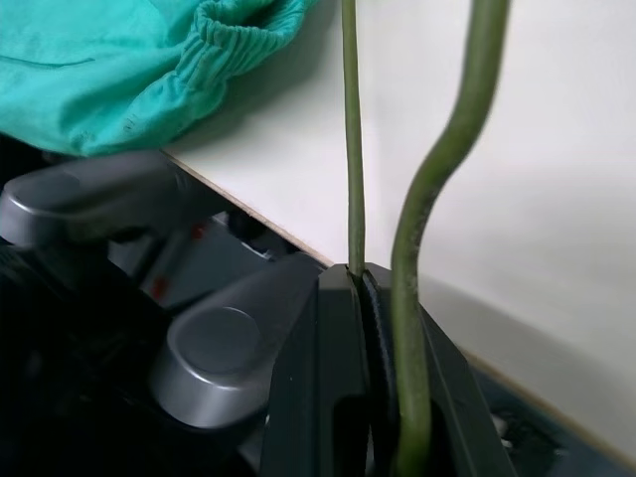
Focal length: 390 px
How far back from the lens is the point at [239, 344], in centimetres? 25.9 cm.
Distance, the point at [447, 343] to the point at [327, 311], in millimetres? 21 mm.
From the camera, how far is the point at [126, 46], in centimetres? 16.7 cm.
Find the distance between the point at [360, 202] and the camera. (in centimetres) 9.3 cm.
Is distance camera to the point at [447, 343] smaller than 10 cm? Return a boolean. True
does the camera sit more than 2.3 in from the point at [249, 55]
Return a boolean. True
